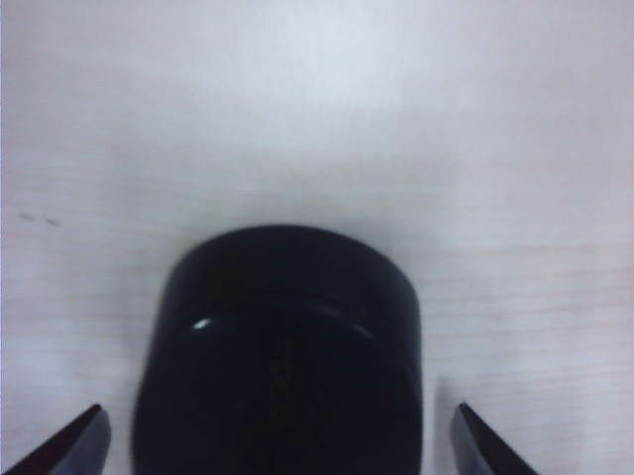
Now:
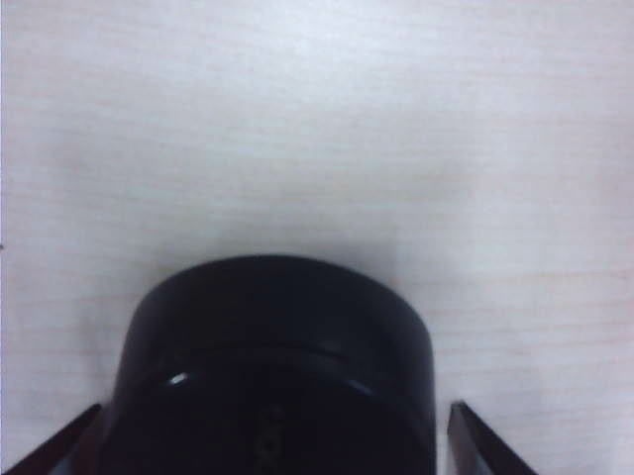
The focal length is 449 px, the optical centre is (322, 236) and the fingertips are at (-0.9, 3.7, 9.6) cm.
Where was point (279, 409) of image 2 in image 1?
[291, 344]
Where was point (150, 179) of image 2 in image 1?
[182, 167]
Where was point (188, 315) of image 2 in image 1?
[217, 270]
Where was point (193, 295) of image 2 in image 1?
[220, 256]
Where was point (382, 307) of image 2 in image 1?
[377, 269]
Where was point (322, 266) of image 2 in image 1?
[326, 235]
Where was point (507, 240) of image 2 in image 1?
[486, 219]
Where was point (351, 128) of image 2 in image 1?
[350, 123]
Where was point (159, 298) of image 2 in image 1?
[190, 262]
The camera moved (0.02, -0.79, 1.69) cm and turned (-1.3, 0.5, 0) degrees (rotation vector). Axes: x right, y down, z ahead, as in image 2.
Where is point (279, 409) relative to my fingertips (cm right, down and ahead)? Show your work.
In image 1: (291, 344)
Lens distortion: small
Without the rotation = (291, 344) rotated by (1.3, -0.5, 0) degrees = (287, 333)
Parallax in y = 333 - 409 = -76 px
Pixels from centre = 333 - 236 = 97 px
Depth = (focal length * move down - pixels from centre * move ahead) / parallax = (449 * (-0.79) - 97 * 1.69) / (-76) = (-354.71 - 163.93) / (-76) = -518.64 / (-76) = 6.8 cm
Right of the camera = (x - centre x) * depth / focal length = (279 - 322) * 6.8 / 449 = -0.7 cm
Down from the camera = (y - centre y) * depth / focal length = (409 - 236) * 6.8 / 449 = 2.6 cm
From the fingertips = (right, down, depth) - fingertips = (-0.7, 2.6, 6.8) - (-0.9, 3.7, 9.6) = (0.2, -1.1, -2.8) cm
Is that point where the fingertips would close? no
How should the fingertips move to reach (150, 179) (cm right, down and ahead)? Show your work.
In image 1: (182, 167)
Lens distortion: small
Without the rotation = (182, 167) rotated by (1.3, -0.5, 0) degrees = (177, 156)
Parallax in x = 177 - 150 = 27 px
Pixels from centre = 177 - 322 = -145 px
Depth = (focal length * move right - pixels from centre * move ahead) / parallax = (449 * 0.02 - (-145) * 1.69) / 27 = (8.98 - (-245.05)) / 27 = 254.03 / 27 = 9.4 cm
Right of the camera = (x - centre x) * depth / focal length = (150 - 322) * 9.4 / 449 = -3.6 cm
Down from the camera = (y - centre y) * depth / focal length = (179 - 236) * 9.4 / 449 = -1.2 cm
From the fingertips = (right, down, depth) - fingertips = (-3.6, -1.2, 9.4) - (-0.9, 3.7, 9.6) = (-2.7, -4.9, -0.2) cm
Is that point where the fingertips would close? no
